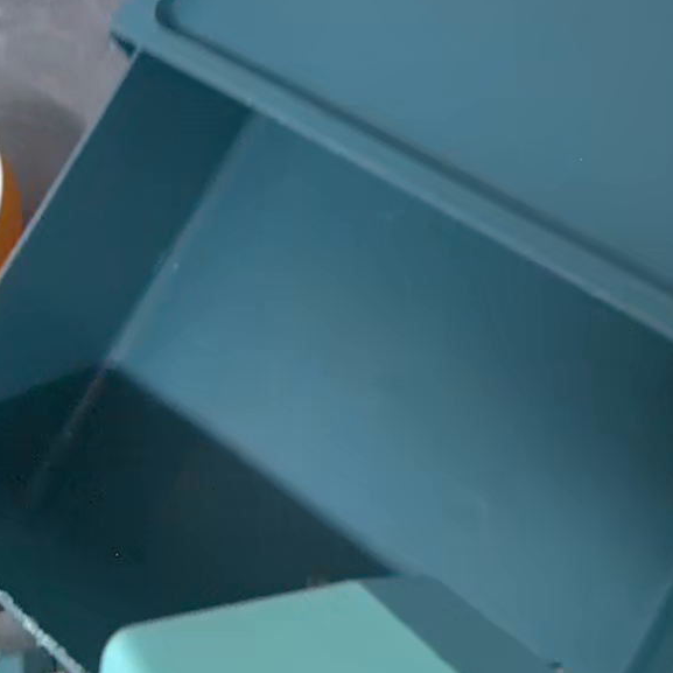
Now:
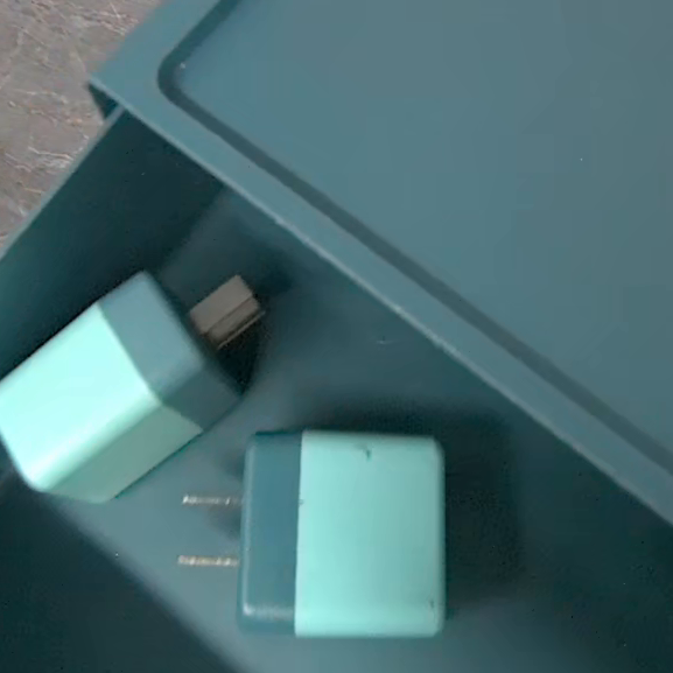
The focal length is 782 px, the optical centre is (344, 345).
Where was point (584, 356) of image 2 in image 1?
[497, 163]
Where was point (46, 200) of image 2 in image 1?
[93, 132]
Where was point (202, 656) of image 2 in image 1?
[265, 484]
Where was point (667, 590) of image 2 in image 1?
[651, 385]
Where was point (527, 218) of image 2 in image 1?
[448, 63]
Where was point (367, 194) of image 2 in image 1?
[321, 70]
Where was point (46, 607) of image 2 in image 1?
[145, 460]
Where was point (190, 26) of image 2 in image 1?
out of view
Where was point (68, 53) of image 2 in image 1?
hidden
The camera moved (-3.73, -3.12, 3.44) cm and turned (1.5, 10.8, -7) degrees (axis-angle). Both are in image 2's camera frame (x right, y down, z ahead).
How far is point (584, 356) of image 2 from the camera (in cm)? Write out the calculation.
In image 1: (497, 163)
Lens distortion: small, but non-square pixels can throw off triangulation
Estimated depth: about 13.6 cm
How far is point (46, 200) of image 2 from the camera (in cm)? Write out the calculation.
In image 1: (93, 132)
Lens distortion: small, but non-square pixels can throw off triangulation
Estimated depth: about 15.9 cm
